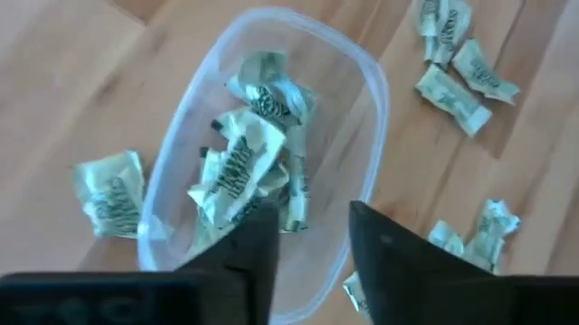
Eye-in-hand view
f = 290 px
Operator: Which way and how far, horizontally and vertically, to line the fingers up with the pale green sachet seen at <471, 64>?
Robot: Correction is 132mm right and 52mm up.
Operator: Robot, how far forward along the gripper's axis is the thin packet seen at <107, 177> from your fingertips?
Robot: About 46mm along the axis.
Operator: Checking alignment with the thin packet seen at <107, 177>: does the arm go left or right?
Robot: Left for the thin packet seen at <107, 177>.
Operator: How far must the jaws travel forward to reach the level of the pale green sachet seen at <471, 64>?
Robot: Estimated 147mm.
